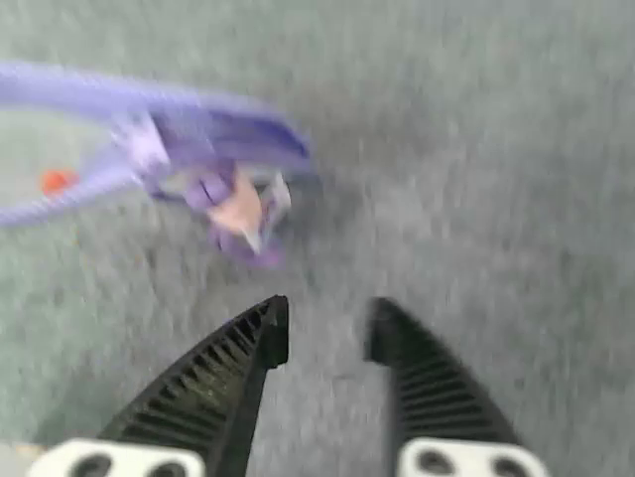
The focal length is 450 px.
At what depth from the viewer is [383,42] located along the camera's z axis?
339 mm

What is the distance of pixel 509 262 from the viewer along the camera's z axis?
29.8 cm

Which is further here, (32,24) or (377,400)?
(32,24)

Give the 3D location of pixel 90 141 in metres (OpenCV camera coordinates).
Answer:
(-0.178, -0.073, 0.337)

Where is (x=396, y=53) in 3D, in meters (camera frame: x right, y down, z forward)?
(0.052, -0.139, 0.336)

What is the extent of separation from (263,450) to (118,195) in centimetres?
20.5

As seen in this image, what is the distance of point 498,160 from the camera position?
0.313m

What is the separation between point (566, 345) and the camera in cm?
28.6

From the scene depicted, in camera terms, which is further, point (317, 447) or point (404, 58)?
point (404, 58)

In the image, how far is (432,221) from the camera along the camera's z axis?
30.8cm

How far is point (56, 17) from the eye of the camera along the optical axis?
363 mm

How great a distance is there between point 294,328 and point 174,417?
0.218 m

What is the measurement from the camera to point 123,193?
327 millimetres

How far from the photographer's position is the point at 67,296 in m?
0.315

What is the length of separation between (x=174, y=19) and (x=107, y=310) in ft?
0.752

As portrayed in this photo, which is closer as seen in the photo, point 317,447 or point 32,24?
point 317,447

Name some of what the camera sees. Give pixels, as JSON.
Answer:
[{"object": "tassel", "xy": [238, 204]}]

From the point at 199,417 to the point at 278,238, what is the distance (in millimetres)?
231
